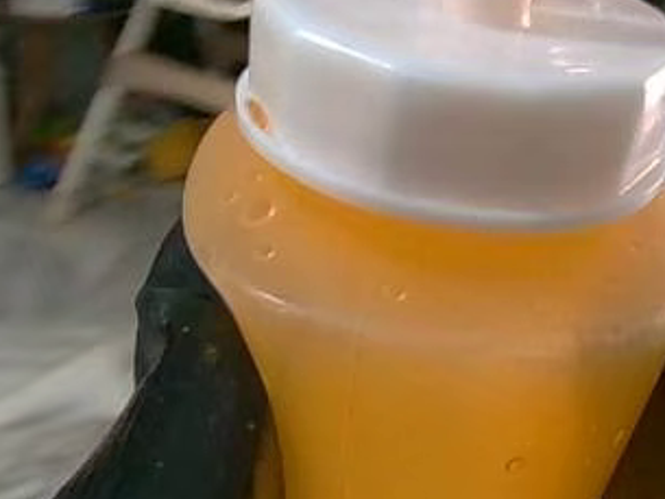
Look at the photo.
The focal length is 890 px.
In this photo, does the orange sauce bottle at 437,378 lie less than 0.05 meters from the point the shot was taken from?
No.

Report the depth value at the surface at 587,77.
0.060 meters.

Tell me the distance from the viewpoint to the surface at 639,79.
0.061 meters.

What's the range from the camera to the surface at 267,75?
0.066 meters.

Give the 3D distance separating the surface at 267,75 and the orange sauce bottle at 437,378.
0.026 meters.

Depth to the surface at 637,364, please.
0.068 meters.

